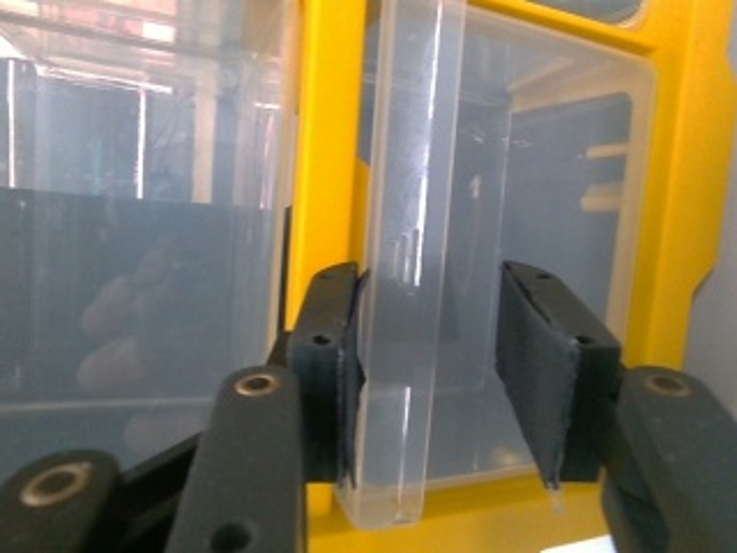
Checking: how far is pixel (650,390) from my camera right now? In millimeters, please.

Maybe 68 millimeters.

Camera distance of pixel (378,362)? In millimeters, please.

The camera is 87 millimeters from pixel (378,362).

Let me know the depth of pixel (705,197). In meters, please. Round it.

Roughly 0.13 meters from the viewpoint.

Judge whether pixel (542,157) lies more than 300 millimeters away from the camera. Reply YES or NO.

NO.

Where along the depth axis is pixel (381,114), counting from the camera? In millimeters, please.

Its depth is about 100 millimeters.

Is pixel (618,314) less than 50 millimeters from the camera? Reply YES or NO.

NO.

